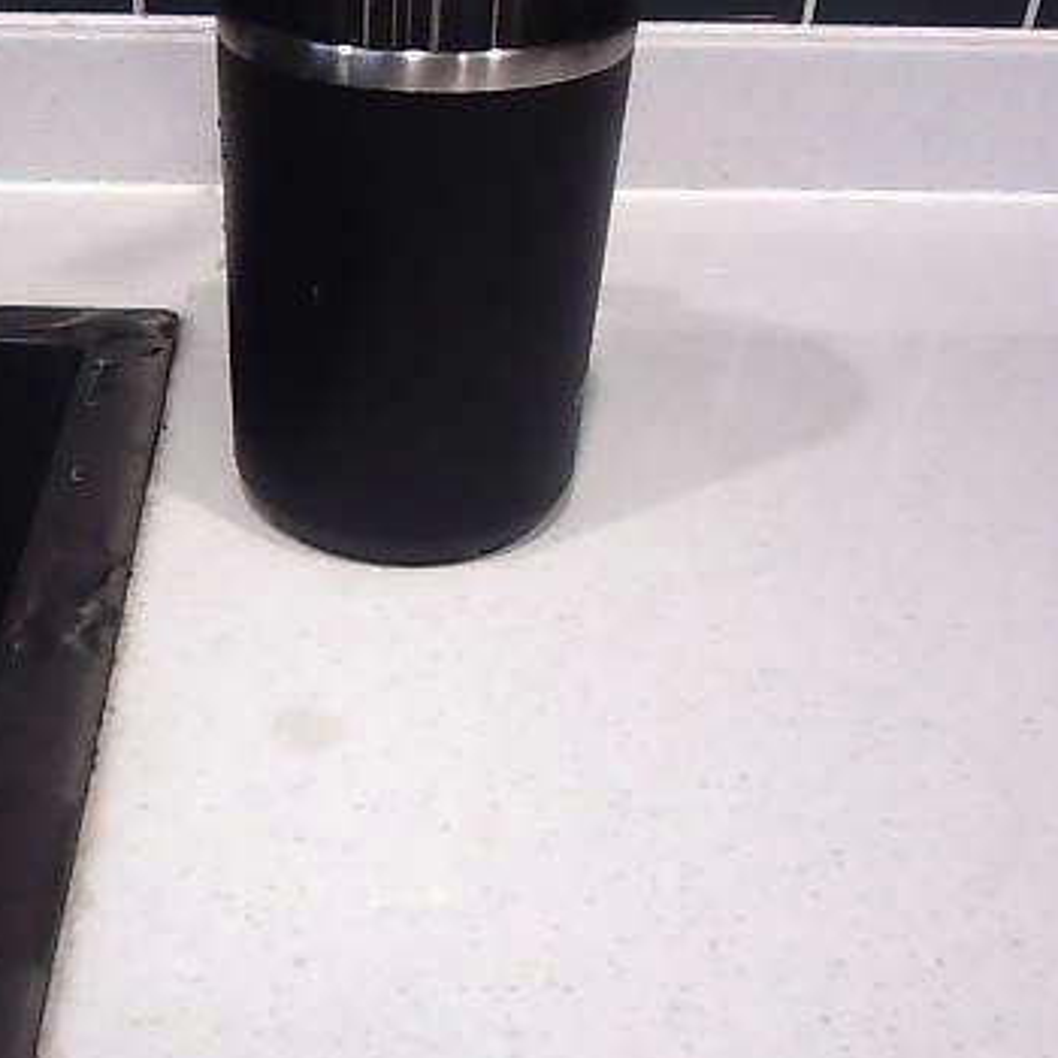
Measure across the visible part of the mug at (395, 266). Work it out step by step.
Physical size ≈ 8.0 cm
Endpoints: (228, 266), (603, 266)
Size in the image = 603 - 228 = 375 px
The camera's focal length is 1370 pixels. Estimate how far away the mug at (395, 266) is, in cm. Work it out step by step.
Depth = focal length * physical size / size in the image = 1370 * 8.0 / 375 = 29.2 cm
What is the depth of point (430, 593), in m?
0.308
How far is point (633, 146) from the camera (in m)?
0.492
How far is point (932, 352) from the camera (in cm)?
40.7
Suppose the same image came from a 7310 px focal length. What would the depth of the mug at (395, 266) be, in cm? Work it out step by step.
Depth = focal length * physical size / size in the image = 7310 * 8.0 / 375 = 155.9 cm
